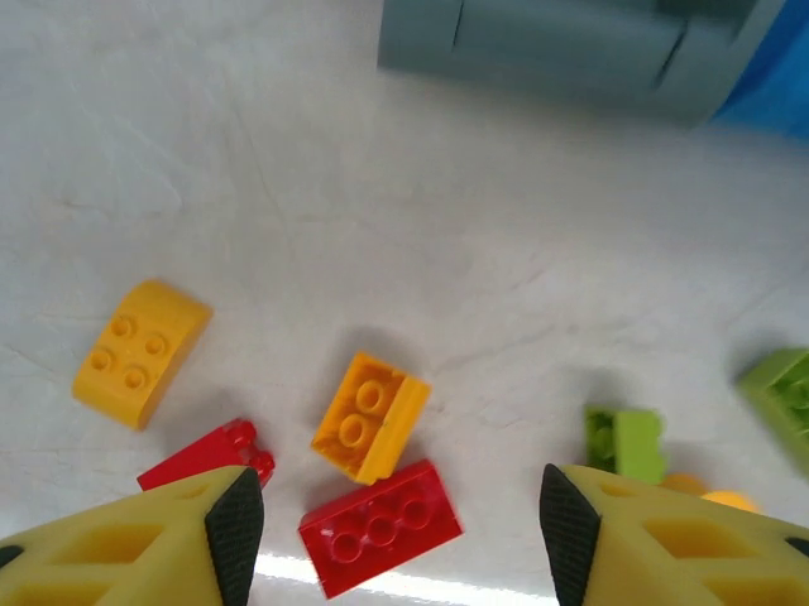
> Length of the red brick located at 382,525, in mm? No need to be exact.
I'd guess 63 mm.
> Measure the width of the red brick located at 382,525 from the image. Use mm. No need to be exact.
I'd put it at 35 mm.
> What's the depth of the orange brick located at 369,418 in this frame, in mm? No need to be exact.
About 212 mm.
